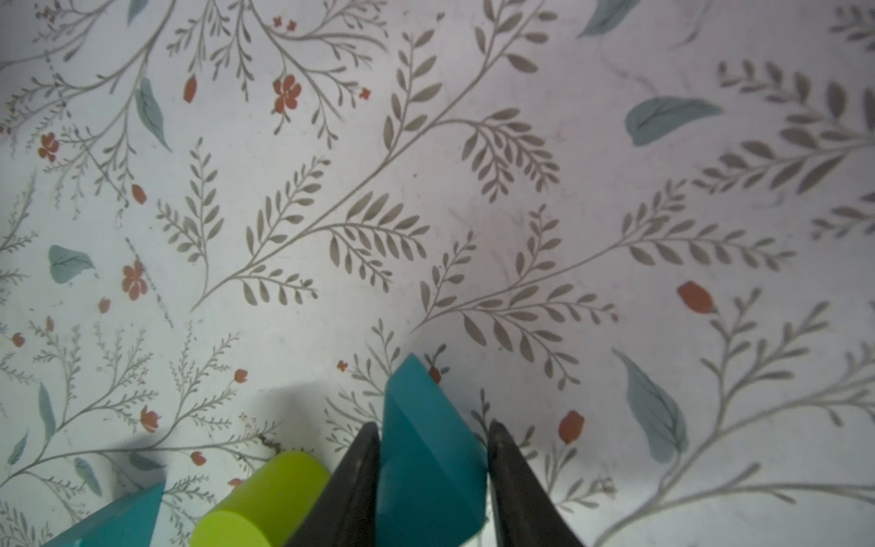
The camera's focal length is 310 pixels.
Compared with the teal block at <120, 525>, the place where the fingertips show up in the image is higher.
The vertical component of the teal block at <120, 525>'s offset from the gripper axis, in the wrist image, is 6 centimeters down.
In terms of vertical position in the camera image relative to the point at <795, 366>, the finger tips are further down.
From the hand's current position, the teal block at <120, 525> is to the left.
